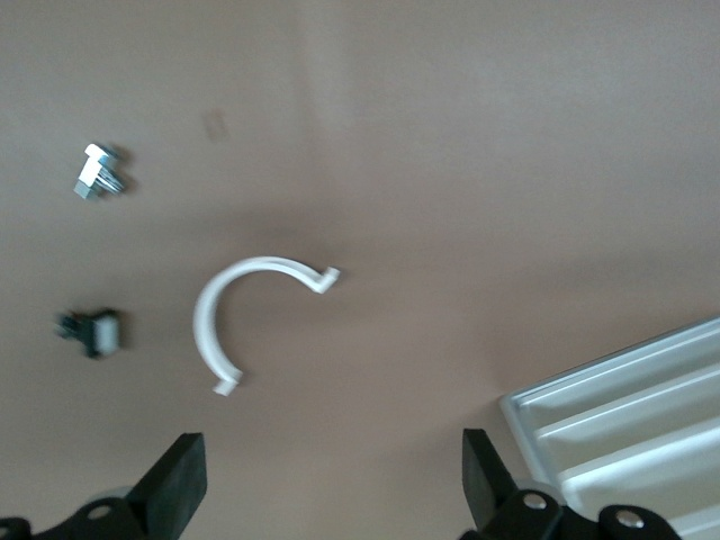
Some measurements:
Input: Roughly how far is the small bolt @ column 99, row 171 from the white curved strip @ column 205, row 321 in the actual scene? In centimeters, please.
Output: 18.9 centimetres
Input: what's the real distance pixel column 593, row 278 to pixel column 28, row 297
In centimeters, please.
Output: 63.8 centimetres
Input: Where along the depth axis is the white curved strip @ column 205, row 321, counting from the camera? In centimeters, please.
Output: 48.6 centimetres
Input: Camera-to-small bolt @ column 99, row 171 range? In centimeters, please.
Output: 44.5 centimetres
Input: What's the distance to pixel column 685, row 125 from the camera position? In centimeters, please.
Output: 43.1 centimetres
Input: How far back from the lens is pixel column 93, row 136? In centimeters, please.
Output: 44.6 centimetres
Input: Could you check if pixel column 28, row 297 is closer to the camera than 30 centimetres?
Output: No
Input: Distance of pixel column 78, row 480 from the lens? In centimeters, please.
Output: 56.5 centimetres
